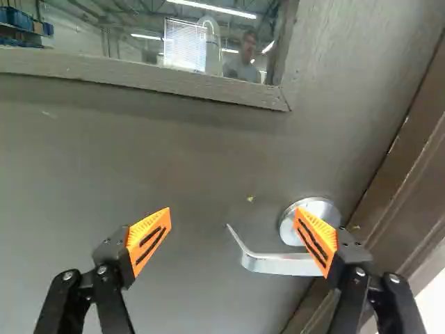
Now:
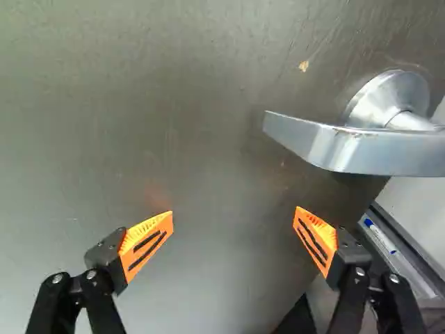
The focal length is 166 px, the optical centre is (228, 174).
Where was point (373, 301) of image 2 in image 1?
on the gripper
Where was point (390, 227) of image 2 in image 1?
hidden
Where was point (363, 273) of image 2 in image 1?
on the gripper
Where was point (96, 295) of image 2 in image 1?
on the gripper
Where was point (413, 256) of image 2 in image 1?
hidden
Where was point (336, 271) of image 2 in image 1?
on the gripper
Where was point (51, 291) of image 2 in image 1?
on the gripper
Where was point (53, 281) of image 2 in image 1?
on the gripper
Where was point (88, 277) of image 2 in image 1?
on the gripper
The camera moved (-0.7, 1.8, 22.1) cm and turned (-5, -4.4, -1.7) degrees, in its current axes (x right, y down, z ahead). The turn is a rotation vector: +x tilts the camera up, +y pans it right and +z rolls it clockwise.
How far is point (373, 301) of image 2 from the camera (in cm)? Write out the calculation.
Match in image 1: it moves with the camera, so can't triangulate
Depth by eye: about 10.3 cm
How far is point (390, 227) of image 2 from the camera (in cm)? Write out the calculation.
Match in image 1: hidden, so can't triangulate
Depth by eye: about 48.8 cm
